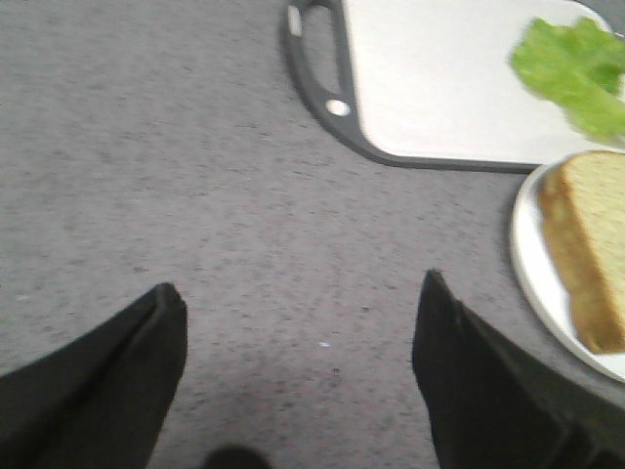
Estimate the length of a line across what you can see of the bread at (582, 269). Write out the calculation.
Real span ≈ 13.7 cm
Opposite edges: (582, 152), (582, 342)
Apparent span = 342 − 152 = 190 px
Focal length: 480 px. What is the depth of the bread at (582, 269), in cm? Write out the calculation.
Depth = focal length × real span ÷ apparent span = 480 × 13.7 ÷ 190 = 34.6 cm
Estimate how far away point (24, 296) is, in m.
0.253
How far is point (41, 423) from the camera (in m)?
0.062
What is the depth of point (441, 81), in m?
0.411
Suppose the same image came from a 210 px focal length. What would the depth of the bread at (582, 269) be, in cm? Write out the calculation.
Depth = focal length × real span ÷ apparent span = 210 × 13.7 ÷ 190 = 15.1 cm
